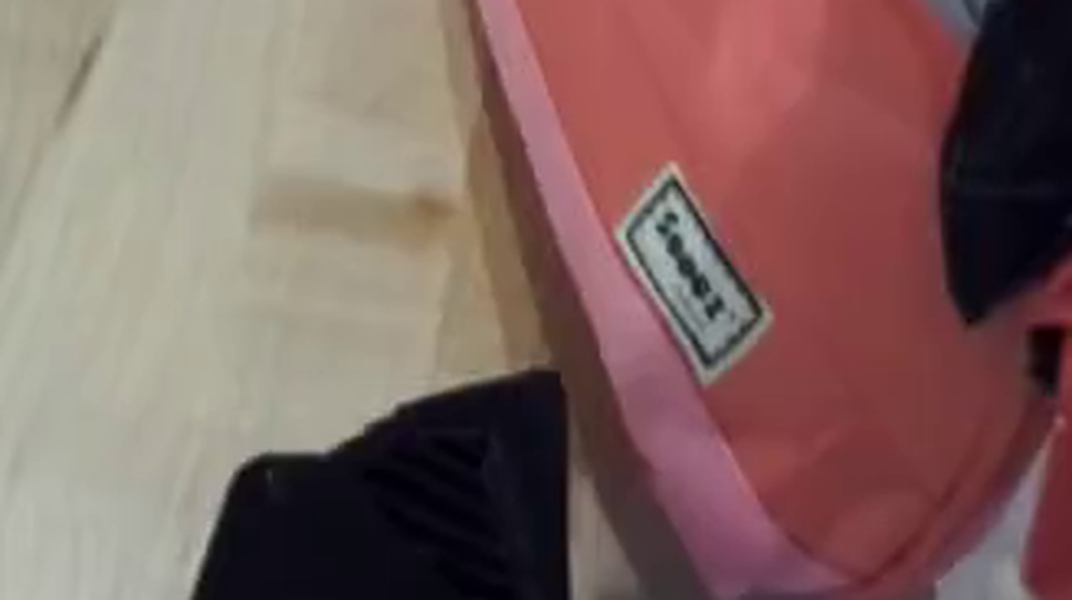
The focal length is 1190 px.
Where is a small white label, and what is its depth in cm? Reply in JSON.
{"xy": [699, 293], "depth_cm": 23.1}
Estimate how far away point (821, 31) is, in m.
0.211
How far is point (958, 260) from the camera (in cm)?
15.9
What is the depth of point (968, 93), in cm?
15.0
